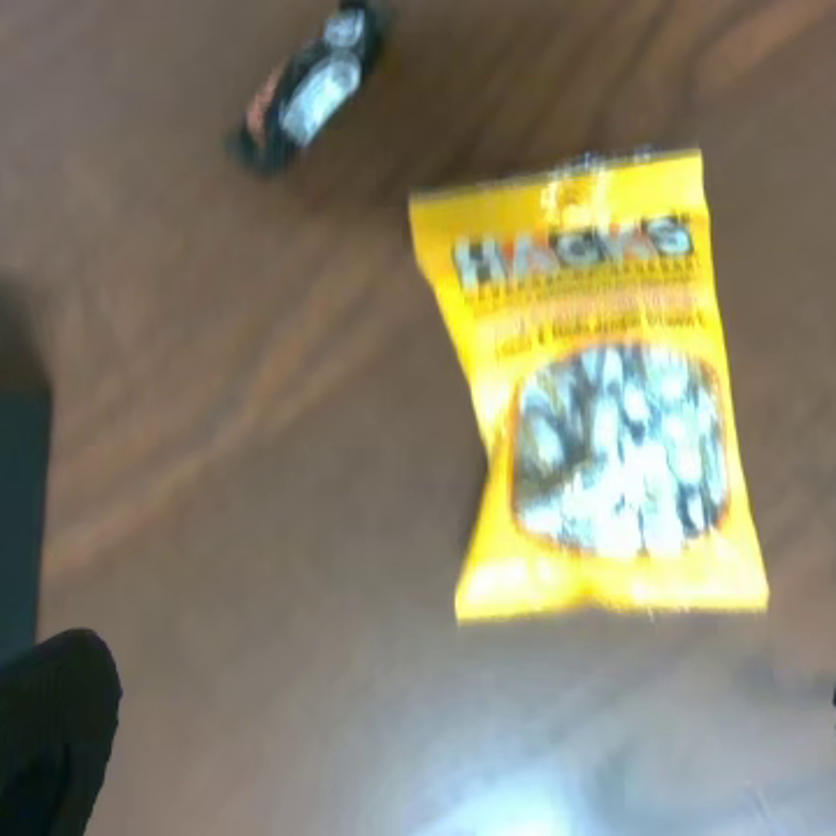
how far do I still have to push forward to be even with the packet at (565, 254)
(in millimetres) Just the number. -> 200
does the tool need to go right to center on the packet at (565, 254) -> Yes.
